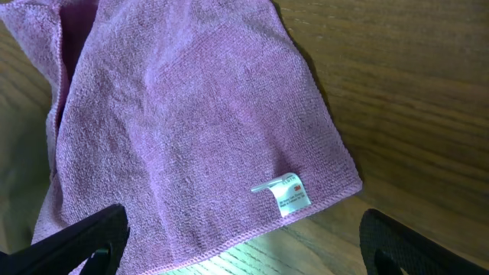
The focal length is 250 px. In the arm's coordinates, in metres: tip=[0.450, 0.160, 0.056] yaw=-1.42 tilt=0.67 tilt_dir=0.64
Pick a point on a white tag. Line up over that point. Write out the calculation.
White tag: at (286, 186)
Going straight down, the gripper lands at: (277, 207)
Offset right in the picture: about 0.006 m
Offset up in the picture: about 0.012 m
Picture right, in the arm's axes = (cos(yaw), sin(yaw)) = (cos(-1.42), sin(-1.42)) = (0.150, -0.989)
Picture up, in the arm's axes = (-sin(yaw), cos(yaw)) = (0.989, 0.150)
Move = offset right * picture right + offset up * picture up = 0.006 * (0.150, -0.989) + 0.012 * (0.989, 0.150) = (0.013, -0.004) m
Goal = tip + move = (0.450, 0.160) + (0.013, -0.004) = (0.463, 0.156) m
Length of the move = sqrt(0.013^2 + (-0.004)^2) = 0.014 m
Lined up before the move (within 0.02 m)? 0.014 < 0.02, so yes
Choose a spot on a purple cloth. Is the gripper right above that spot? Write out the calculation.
Purple cloth: at (187, 118)
Going straight down, the gripper lands at: (277, 207)
Offset right in the picture: about -0.067 m
Offset up in the picture: about 0.061 m
Picture right, in the arm's axes = (cos(yaw), sin(yaw)) = (cos(-1.42), sin(-1.42)) = (0.150, -0.989)
Picture up, in the arm's axes = (-sin(yaw), cos(yaw)) = (0.989, 0.150)
Move = offset right * picture right + offset up * picture up = -0.067 * (0.150, -0.989) + 0.061 * (0.989, 0.150) = (0.050, 0.075) m
Goal = tip + move = (0.450, 0.160) + (0.050, 0.075) = (0.500, 0.235) m
Length of the move = sqrt(0.050^2 + 0.075^2) = 0.090 m
Lined up (within 0.02 m)? 0.090 >= 0.02, so no
